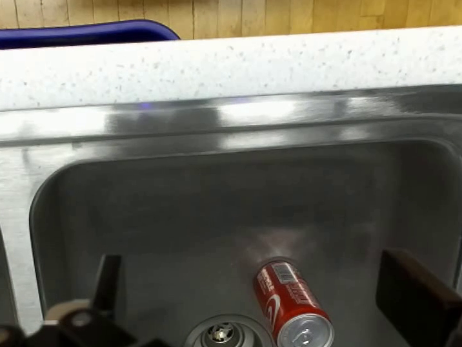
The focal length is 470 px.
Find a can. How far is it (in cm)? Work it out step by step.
Position in the image: (290, 298)
Edges: (269, 322), (316, 298)
Span in pixels = sqrt((316 - 269)^2 + (322 - 298)^2) = 53 px
Actual span: about 5.2 cm
Distance from the camera = focal length * actual span / span in pixels = 470 * 5.2 / 53 = 46.1 cm
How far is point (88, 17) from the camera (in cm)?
109.3
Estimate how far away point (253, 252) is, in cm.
52.5
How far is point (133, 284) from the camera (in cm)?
52.6
